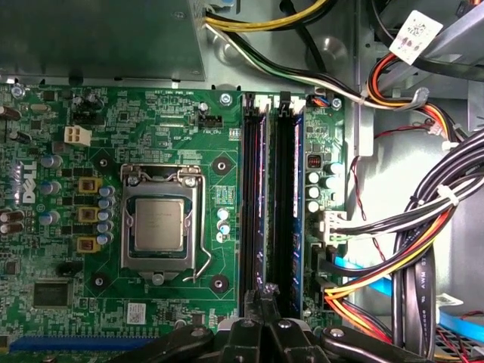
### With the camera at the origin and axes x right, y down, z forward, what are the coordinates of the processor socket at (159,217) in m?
(-0.050, 0.020, 0.185)

